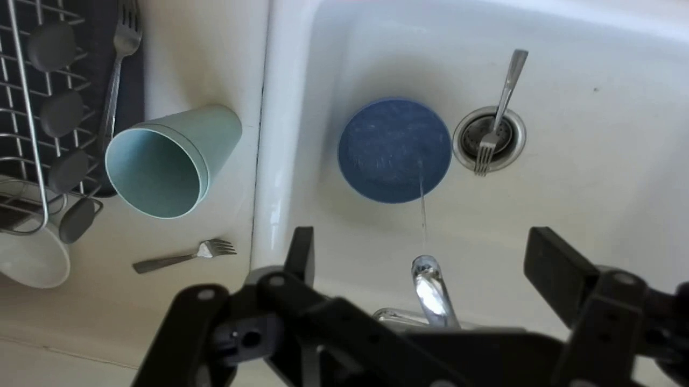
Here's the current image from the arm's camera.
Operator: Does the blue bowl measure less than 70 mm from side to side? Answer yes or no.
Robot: no
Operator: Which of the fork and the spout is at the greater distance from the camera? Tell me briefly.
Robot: The fork.
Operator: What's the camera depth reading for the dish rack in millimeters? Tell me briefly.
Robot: Somewhere near 390 mm.
